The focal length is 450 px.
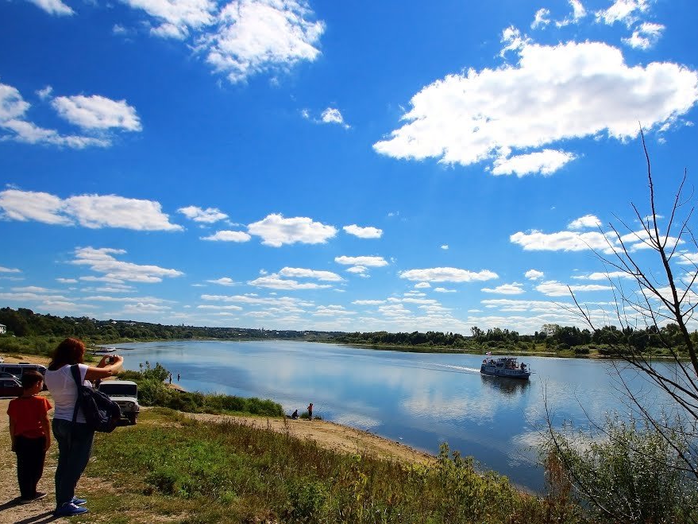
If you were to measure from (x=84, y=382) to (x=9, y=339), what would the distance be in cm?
7553

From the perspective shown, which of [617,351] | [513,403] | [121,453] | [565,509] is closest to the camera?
[617,351]

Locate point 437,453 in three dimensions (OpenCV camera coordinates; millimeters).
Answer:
(5402, 11698, 27473)

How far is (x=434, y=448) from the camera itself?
29.3 meters

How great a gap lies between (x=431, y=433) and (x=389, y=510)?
29.4 m

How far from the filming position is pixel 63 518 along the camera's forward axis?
586 centimetres

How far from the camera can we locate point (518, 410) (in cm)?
4341

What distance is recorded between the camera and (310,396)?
5426 centimetres

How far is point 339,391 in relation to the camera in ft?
193

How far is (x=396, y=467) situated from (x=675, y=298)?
42.8 feet

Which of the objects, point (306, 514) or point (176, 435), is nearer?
point (306, 514)

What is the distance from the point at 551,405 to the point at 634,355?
44431mm

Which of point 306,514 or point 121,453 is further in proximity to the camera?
point 121,453

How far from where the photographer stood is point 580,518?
8.49 metres

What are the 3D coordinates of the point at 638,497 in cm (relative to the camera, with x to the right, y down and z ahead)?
(526, 427, 803)

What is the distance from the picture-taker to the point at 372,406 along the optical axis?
47.0 metres

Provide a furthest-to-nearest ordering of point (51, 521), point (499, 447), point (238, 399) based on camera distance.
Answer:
1. point (238, 399)
2. point (499, 447)
3. point (51, 521)

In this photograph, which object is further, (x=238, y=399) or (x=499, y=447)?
(x=238, y=399)

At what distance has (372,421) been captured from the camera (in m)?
39.2

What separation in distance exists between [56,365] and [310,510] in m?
3.90

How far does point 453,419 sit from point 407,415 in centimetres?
443

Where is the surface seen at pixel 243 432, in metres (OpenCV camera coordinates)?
(-3.73, 6.07, 16.24)

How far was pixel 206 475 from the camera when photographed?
8487mm
